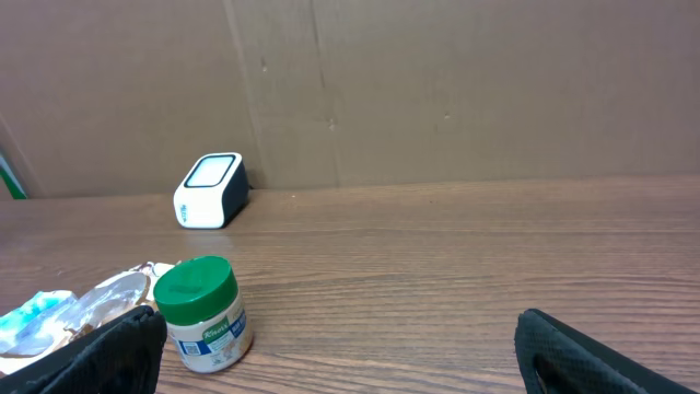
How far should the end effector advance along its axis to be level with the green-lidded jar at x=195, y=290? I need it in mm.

160 millimeters.

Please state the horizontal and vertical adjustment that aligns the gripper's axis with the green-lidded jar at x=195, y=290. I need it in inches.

5.0 inches to the left; 4.8 inches down.

